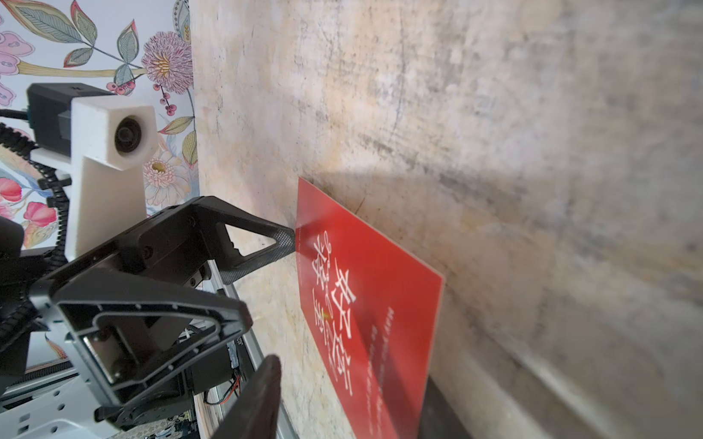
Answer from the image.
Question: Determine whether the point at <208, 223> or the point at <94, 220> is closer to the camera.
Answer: point at <94, 220>

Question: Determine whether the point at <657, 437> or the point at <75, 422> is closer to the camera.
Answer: point at <657, 437>

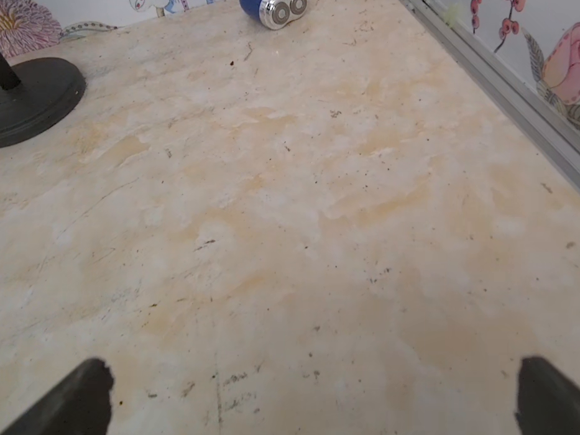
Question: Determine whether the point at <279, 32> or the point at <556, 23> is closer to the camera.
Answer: point at <556, 23>

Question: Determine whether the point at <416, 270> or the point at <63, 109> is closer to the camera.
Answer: point at <416, 270>

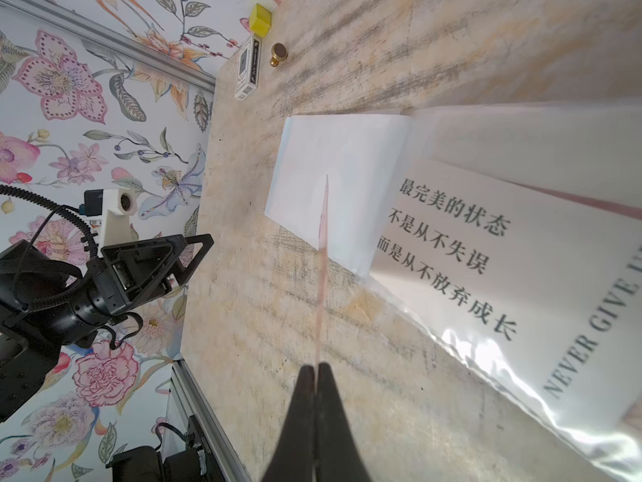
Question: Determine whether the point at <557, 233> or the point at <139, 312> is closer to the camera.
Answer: point at <557, 233>

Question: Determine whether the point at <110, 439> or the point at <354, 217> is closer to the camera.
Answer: point at <354, 217>

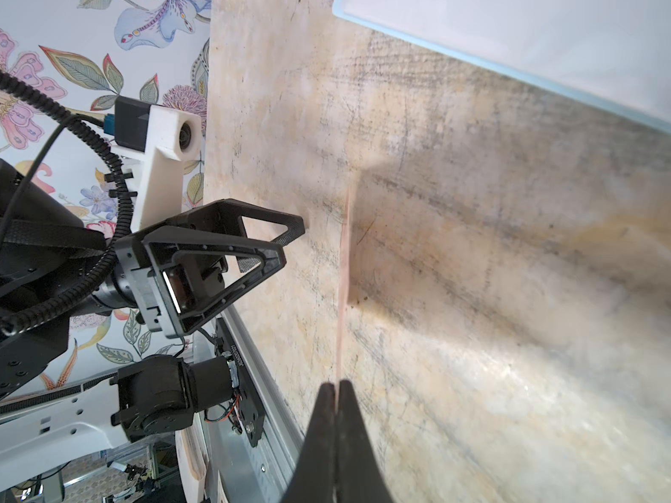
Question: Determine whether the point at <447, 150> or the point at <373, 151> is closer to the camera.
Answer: point at <447, 150>

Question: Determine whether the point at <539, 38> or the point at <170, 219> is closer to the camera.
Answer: point at <539, 38>

